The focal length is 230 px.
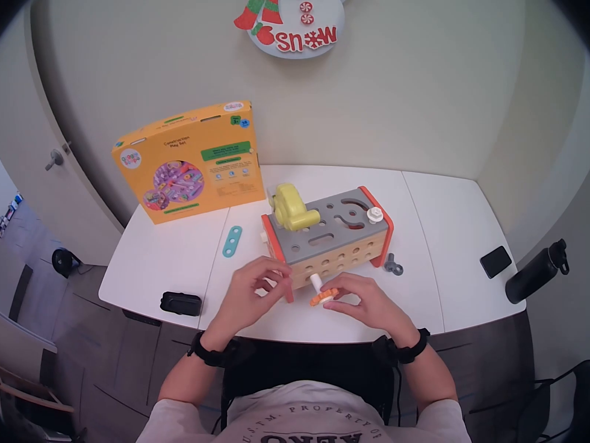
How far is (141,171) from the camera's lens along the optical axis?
51.7 centimetres

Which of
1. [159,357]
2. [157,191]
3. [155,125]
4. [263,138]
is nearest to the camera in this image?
[155,125]

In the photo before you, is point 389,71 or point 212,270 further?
point 389,71

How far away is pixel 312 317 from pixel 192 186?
19.02 inches

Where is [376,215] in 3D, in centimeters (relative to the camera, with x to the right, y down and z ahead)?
(15.9, -1.2, 42.2)

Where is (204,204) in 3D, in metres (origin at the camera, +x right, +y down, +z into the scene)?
(-0.284, -0.053, 0.672)

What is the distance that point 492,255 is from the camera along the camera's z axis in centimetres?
54.8

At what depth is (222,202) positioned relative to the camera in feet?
2.240

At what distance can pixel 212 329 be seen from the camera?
1.044 ft

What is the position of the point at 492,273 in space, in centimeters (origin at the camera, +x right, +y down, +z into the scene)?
(65.9, 16.6, 52.5)

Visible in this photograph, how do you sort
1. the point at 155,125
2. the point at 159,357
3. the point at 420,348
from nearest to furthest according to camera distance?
the point at 420,348, the point at 155,125, the point at 159,357

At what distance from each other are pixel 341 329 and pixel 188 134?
1.958 ft

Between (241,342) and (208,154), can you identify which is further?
(208,154)

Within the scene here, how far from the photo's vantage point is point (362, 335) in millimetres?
478

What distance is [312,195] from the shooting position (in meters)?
0.743

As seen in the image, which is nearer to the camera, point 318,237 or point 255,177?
point 318,237

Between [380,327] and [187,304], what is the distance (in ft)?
1.399

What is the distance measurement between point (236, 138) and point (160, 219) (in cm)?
38.9

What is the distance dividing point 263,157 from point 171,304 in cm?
53.4

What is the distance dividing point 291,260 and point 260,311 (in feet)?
0.373

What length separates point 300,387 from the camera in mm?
418

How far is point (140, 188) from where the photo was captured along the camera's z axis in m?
0.553

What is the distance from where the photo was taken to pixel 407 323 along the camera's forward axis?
12.82 inches
